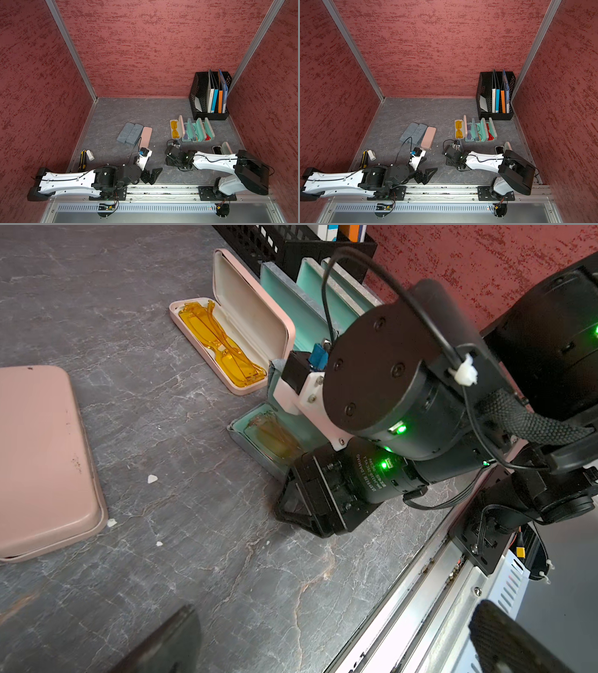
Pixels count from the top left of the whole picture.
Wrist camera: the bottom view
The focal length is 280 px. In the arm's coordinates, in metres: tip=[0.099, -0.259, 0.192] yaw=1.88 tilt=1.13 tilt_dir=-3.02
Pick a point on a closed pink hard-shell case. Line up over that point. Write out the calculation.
Closed pink hard-shell case: pixel (28, 458)
Going straight down, the gripper lands at: (257, 648)
Gap right in the image ≈ -0.203 m
Gap up in the image ≈ 0.115 m
Image right, in the arm's axes = (cos(yaw), sin(yaw)) = (cos(1.88), sin(1.88)) = (-0.304, 0.953)
Image up, in the arm's axes = (-sin(yaw), cos(yaw)) = (-0.953, -0.304)
Move = gap right × image right + gap up × image up = -0.203 × (-0.304, 0.953) + 0.115 × (-0.953, -0.304) = (-0.048, -0.228) m
Goal = tip + move = (0.099, -0.259) + (-0.048, -0.228) = (0.051, -0.487) m
Distance to move = √((-0.048)² + (-0.228)²) = 0.233 m
Lined up already (within 0.02 m)? 0.233 ≥ 0.02, so no
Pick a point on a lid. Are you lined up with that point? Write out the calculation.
Lid: pixel (275, 385)
Going straight down, the gripper lands at: (257, 648)
Gap right in the image ≈ -0.029 m (measured in the arm's xy plane; from this camera angle, the point appears right of the landing spot)
Gap up in the image ≈ 0.189 m
Image right, in the arm's axes = (cos(yaw), sin(yaw)) = (cos(1.88), sin(1.88)) = (-0.304, 0.953)
Image up, in the arm's axes = (-sin(yaw), cos(yaw)) = (-0.953, -0.304)
Move = gap right × image right + gap up × image up = -0.029 × (-0.304, 0.953) + 0.189 × (-0.953, -0.304) = (-0.171, -0.085) m
Goal = tip + move = (0.099, -0.259) + (-0.171, -0.085) = (-0.072, -0.344) m
Distance to move = √((-0.171)² + (-0.085)²) = 0.191 m
Lined up (within 0.02 m)? 0.191 ≥ 0.02, so no
